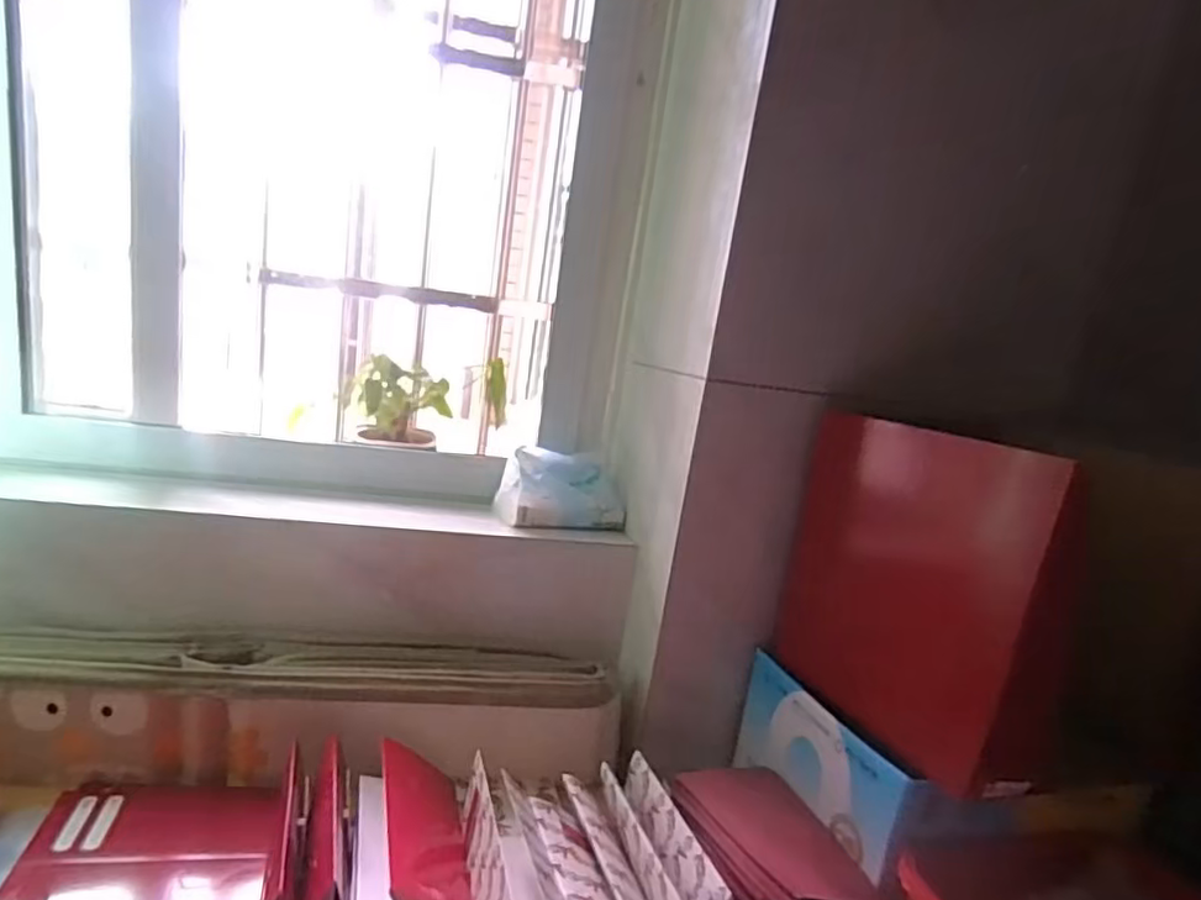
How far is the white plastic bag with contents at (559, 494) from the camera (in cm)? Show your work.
Endpoints: (493, 500), (624, 505)
Physical span: about 14.7 cm
Span in pixels = sqrt((624 - 493)^2 + (505 - 500)^2) = 131 px
Focal length: about 750 px
Distance = focal length * physical span / span in pixels = 750 * 14.7 / 131 = 84.2 cm
